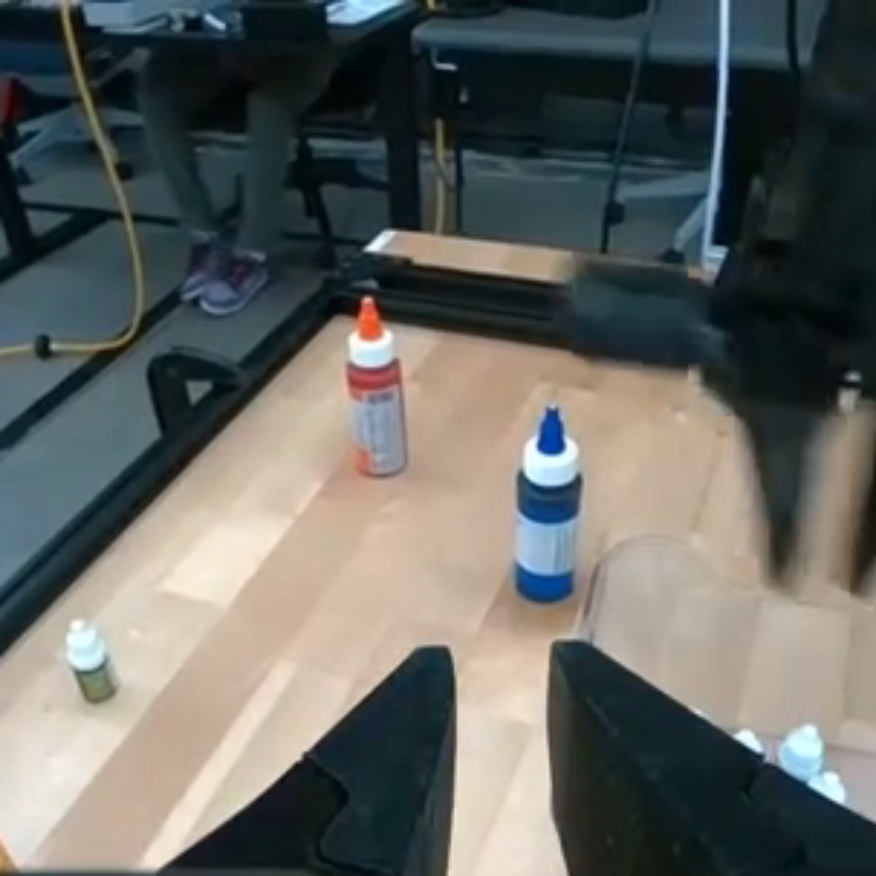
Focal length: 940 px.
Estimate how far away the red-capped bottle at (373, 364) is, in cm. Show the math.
Real size ~ 11.8 cm
Edge pixels: (368, 299), (383, 474)
Apparent size = sqrt((383 - 368)**2 + (474 - 299)**2) = 176 px
Depth = focal length * real size / apparent size = 940 * 11.8 / 176 = 63.0 cm
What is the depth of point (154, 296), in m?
2.80
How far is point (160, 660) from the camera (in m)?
0.52
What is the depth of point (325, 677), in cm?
50.8
